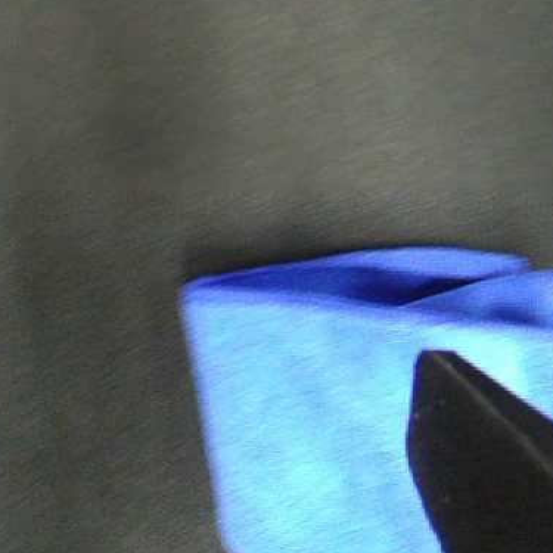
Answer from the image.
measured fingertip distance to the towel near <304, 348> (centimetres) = 19.1
